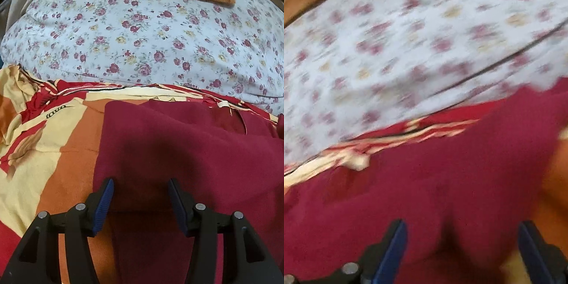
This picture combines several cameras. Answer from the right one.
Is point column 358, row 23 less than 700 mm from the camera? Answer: yep
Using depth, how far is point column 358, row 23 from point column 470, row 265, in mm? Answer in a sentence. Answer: The actual distance between point column 358, row 23 and point column 470, row 265 is close to 416 mm.
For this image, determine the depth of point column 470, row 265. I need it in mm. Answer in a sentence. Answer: Point column 470, row 265 has a depth from the camera of 144 mm.
